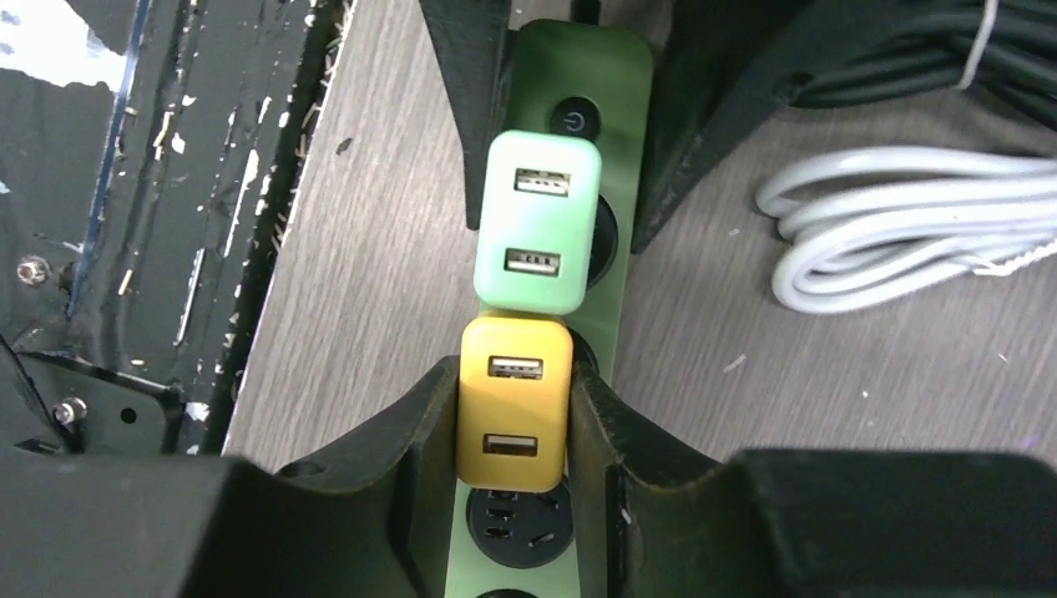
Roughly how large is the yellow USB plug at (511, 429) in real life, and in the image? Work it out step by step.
True span ≈ 4.0 cm
Edges: (507, 490), (519, 316)
Apparent span = √((519 − 507)² + (490 − 316)²) = 174 px
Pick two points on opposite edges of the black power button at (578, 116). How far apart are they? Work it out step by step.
True span ≈ 1.5 cm
Edges: (552, 112), (600, 121)
Apparent span = √((600 − 552)² + (121 − 112)²) = 49 px
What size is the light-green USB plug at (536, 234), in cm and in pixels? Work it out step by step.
True span ≈ 3.9 cm
Edges: (527, 310), (548, 135)
Apparent span = √((548 − 527)² + (310 − 135)²) = 176 px
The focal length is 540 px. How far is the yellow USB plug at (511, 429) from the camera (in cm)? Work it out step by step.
Depth = focal length × true span ÷ apparent span = 540 × 4.0 ÷ 174 = 12.4 cm
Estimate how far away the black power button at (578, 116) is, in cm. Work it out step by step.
Depth = focal length × true span ÷ apparent span = 540 × 1.5 ÷ 49 = 16.5 cm
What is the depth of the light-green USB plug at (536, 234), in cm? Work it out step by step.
Depth = focal length × true span ÷ apparent span = 540 × 3.9 ÷ 176 = 12.0 cm
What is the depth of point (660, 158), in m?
0.155
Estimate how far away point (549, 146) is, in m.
0.118
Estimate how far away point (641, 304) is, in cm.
20.0
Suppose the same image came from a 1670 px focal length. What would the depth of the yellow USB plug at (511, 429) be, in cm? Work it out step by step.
Depth = focal length × true span ÷ apparent span = 1670 × 4.0 ÷ 174 = 38.4 cm
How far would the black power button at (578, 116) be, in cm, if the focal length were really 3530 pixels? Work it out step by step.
Depth = focal length × true span ÷ apparent span = 3530 × 1.5 ÷ 49 = 108.1 cm
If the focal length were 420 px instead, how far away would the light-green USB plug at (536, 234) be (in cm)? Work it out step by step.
Depth = focal length × true span ÷ apparent span = 420 × 3.9 ÷ 176 = 9.3 cm
